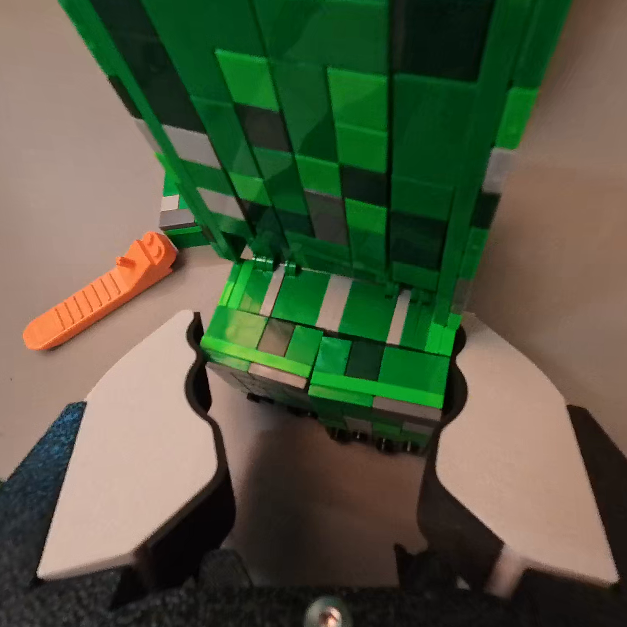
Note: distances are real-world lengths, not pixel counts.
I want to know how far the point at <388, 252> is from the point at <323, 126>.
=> 1.3 in
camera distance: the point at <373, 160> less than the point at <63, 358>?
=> yes
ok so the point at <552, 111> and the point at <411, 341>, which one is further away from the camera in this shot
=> the point at <552, 111>
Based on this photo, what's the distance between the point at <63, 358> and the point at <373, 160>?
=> 6.5 in
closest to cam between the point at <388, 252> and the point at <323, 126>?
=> the point at <323, 126>
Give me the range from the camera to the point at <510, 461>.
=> 2.9 in
